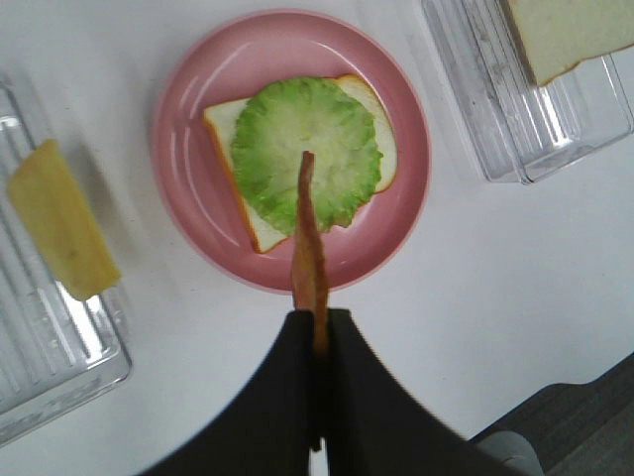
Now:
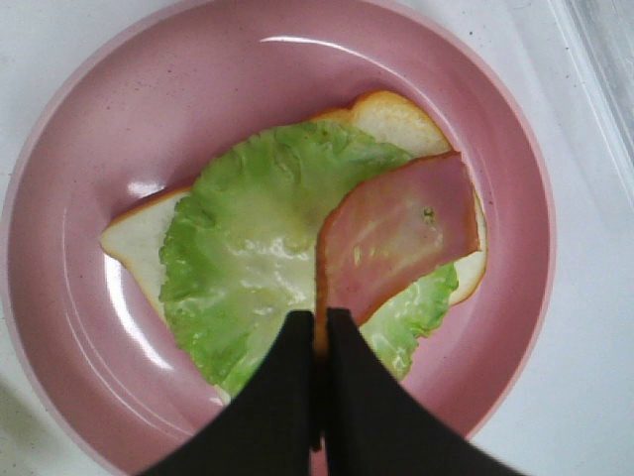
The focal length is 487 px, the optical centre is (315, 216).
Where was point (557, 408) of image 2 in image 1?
[431, 291]
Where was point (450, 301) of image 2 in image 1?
[376, 189]
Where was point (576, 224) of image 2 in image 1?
[445, 179]
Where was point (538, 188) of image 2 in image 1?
[424, 138]
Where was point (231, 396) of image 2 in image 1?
[256, 212]
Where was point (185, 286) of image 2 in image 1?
[244, 142]
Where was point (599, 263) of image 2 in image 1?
[457, 205]
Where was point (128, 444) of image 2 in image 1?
[192, 232]
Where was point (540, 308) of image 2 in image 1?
[422, 202]
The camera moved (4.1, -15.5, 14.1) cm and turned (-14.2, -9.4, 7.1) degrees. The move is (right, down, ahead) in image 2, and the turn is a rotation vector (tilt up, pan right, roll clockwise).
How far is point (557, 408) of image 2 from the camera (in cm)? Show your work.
In image 1: (431, 291)
Lens distortion: small
Without the rotation = (431, 291) rotated by (14.2, 9.4, -7.1) degrees = (521, 150)
Disparity in y = 150 - 408 = -258 px
Pixels from centre = 150 - 216 = -66 px
Depth = (focal length · move down - pixels from centre · move ahead) / disparity = (487 · (-15.5) - (-66) · 14.1) / (-258) = (-7548.5 - (-930.6)) / (-258) = -6617.9 / (-258) = 25.7 cm
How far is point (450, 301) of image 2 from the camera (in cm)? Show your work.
In image 1: (376, 189)
Lens distortion: small
Without the rotation = (376, 189) rotated by (14.2, 9.4, -7.1) degrees = (453, 47)
Disparity in y = 47 - 301 = -254 px
Pixels from centre = 47 - 216 = -169 px
Depth = (focal length · move down - pixels from centre · move ahead) / disparity = (487 · (-15.5) - (-169) · 14.1) / (-254) = (-7548.5 - (-2382.9)) / (-254) = -5165.6 / (-254) = 20.3 cm
